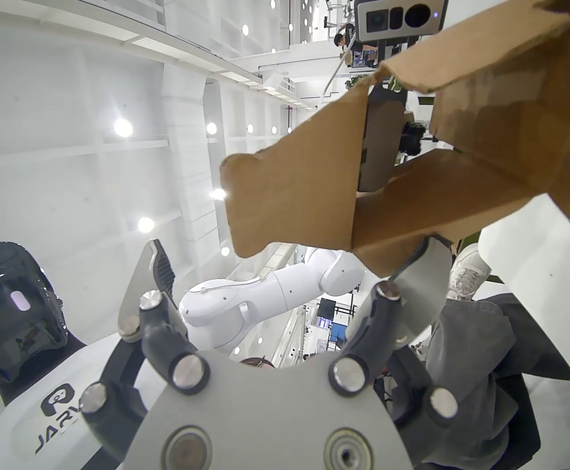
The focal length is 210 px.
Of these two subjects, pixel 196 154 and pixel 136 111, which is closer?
pixel 136 111

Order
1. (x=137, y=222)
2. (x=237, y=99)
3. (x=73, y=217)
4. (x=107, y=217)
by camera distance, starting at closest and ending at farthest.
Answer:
(x=73, y=217) < (x=107, y=217) < (x=137, y=222) < (x=237, y=99)

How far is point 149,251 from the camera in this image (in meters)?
0.10

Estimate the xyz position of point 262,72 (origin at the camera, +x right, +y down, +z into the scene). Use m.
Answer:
(-0.315, -3.302, 4.597)

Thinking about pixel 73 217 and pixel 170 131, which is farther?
pixel 170 131

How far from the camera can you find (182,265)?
443.9 centimetres

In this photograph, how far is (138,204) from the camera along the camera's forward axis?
3625 mm

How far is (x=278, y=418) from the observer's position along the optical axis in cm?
4.8

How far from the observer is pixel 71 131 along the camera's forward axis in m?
2.78

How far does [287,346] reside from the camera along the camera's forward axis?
4597 mm

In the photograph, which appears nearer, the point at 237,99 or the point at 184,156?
the point at 184,156

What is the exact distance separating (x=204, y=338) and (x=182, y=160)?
4217 millimetres

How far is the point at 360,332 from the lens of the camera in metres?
0.07

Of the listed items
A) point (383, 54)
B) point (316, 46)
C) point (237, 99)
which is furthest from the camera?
point (237, 99)

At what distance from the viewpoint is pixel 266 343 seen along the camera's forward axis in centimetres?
464.9

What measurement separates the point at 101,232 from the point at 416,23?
4170 mm

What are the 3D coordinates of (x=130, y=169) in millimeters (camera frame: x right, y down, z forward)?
(-2419, -884, 3469)

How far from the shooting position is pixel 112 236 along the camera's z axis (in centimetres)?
332.9

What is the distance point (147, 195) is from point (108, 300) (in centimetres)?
184.9

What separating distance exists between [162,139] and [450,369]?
15.160 ft

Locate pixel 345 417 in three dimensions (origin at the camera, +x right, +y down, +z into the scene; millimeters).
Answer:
(17, 47, 48)

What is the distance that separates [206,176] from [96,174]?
1.83 m

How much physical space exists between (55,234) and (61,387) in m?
3.78
